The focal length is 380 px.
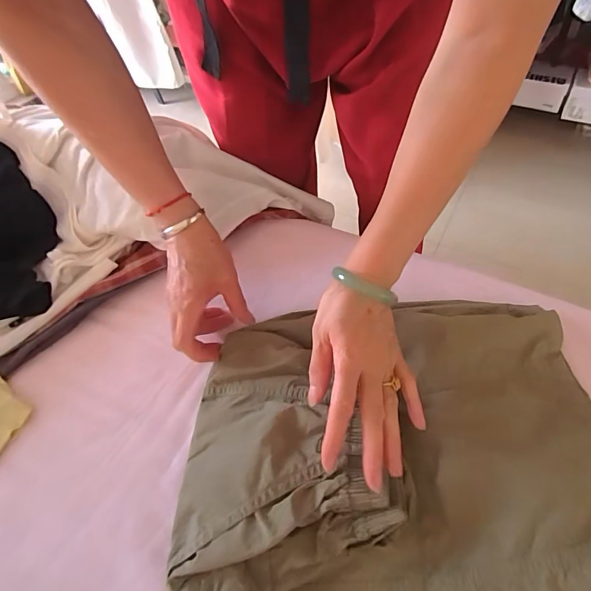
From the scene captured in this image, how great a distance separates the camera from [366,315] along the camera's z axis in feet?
1.079

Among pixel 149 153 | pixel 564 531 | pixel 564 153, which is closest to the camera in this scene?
pixel 564 531

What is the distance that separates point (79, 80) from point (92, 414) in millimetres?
317

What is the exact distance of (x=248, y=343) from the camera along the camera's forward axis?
0.421 m

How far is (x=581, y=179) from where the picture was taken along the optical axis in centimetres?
127.4

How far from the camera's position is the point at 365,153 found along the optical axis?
19.32 inches

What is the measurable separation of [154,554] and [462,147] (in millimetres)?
417

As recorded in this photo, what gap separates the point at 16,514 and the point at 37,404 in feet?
0.329

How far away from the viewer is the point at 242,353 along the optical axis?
0.412m

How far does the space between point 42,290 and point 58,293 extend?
1.6 cm

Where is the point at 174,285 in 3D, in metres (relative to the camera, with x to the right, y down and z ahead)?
(-0.114, -0.013, 0.397)

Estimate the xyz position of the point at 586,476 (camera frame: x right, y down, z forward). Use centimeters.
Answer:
(23.9, 14.6, 29.2)

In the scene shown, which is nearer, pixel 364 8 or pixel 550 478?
pixel 550 478

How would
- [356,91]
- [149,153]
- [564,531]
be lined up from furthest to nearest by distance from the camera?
1. [356,91]
2. [149,153]
3. [564,531]

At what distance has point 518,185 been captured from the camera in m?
1.384

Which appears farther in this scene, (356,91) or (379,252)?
(356,91)

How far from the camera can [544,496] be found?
0.284 m

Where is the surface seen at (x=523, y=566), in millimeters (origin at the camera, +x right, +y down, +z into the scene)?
(172, 200, 279)

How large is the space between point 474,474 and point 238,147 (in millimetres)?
495

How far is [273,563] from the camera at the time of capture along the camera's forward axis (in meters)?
0.311

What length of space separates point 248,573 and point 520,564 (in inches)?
7.98

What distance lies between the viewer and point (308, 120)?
22.54 inches

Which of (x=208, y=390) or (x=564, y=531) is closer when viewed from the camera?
(x=564, y=531)
